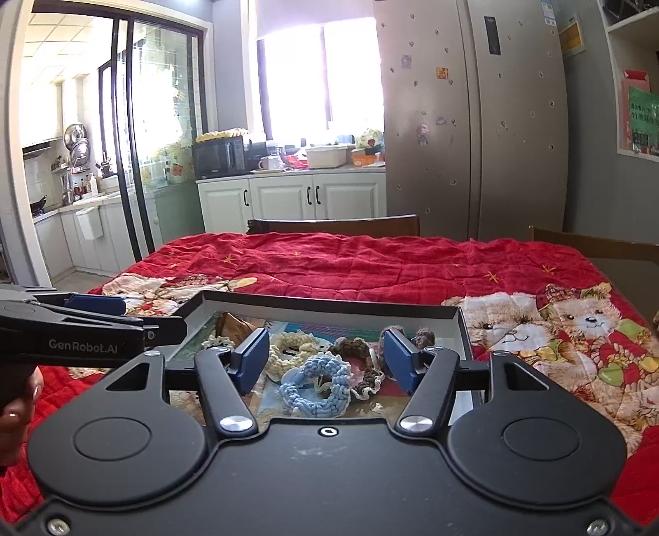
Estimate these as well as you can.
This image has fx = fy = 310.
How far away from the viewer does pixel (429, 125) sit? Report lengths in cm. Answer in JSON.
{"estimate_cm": 119.6}

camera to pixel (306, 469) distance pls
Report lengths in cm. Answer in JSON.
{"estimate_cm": 4.4}

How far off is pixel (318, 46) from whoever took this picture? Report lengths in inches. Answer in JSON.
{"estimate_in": 73.9}

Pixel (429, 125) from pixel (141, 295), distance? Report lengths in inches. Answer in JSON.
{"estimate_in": 48.9}

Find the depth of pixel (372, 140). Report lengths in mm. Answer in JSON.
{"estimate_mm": 1805}

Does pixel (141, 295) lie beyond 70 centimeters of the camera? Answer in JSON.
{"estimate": false}

